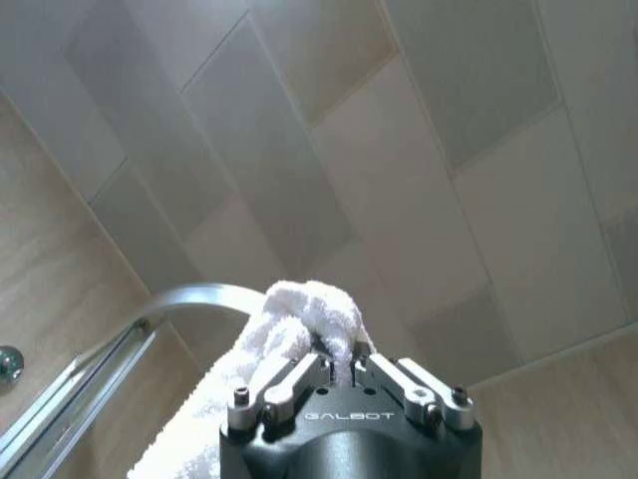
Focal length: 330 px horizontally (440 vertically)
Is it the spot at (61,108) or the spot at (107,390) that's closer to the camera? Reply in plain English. The nearer one is the spot at (107,390).
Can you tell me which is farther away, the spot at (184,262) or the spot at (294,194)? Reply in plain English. It's the spot at (184,262).
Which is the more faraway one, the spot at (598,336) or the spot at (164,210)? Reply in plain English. The spot at (164,210), it's more distant.
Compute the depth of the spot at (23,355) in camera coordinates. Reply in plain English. Estimated at 35.9 inches.
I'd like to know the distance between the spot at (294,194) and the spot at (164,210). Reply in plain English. Best guess: 19.0 inches.
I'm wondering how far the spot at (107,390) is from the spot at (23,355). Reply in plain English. Approximately 16.5 inches.
